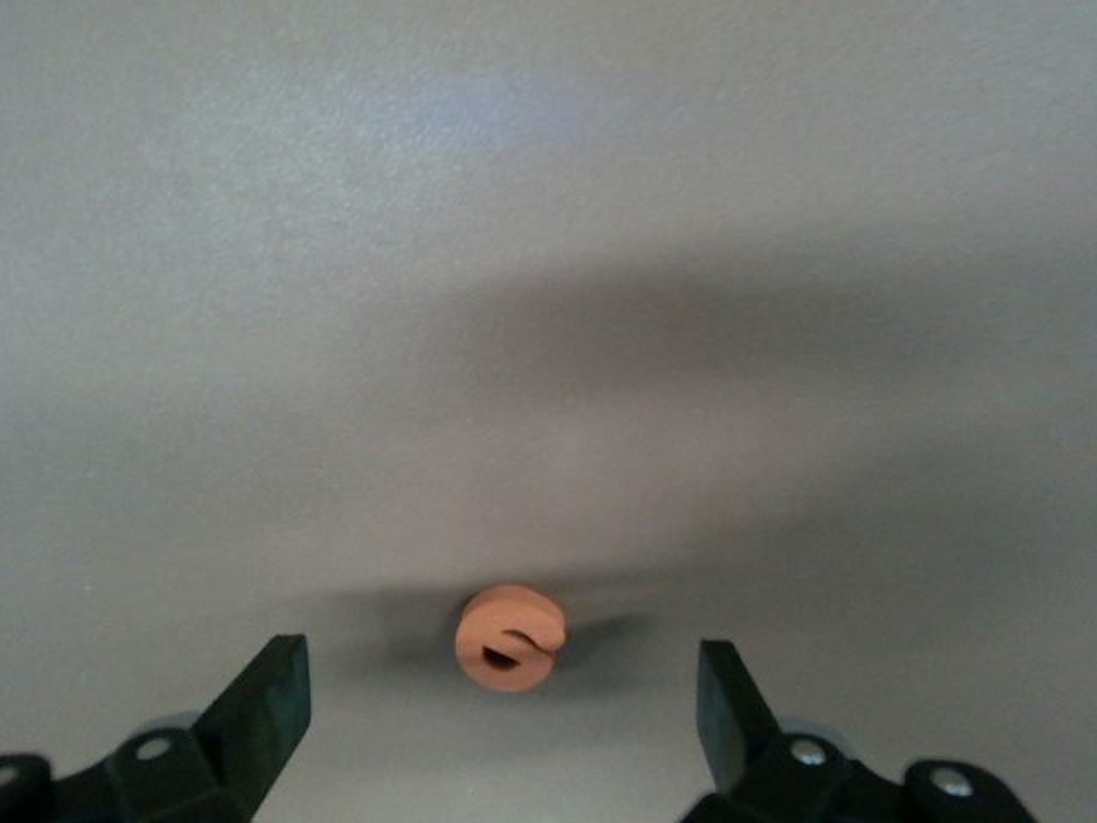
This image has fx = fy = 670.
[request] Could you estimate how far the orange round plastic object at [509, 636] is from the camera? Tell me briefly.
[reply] Measured from the camera, the orange round plastic object at [509, 636] is 16.2 centimetres away.
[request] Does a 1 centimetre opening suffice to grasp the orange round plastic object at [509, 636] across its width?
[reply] no
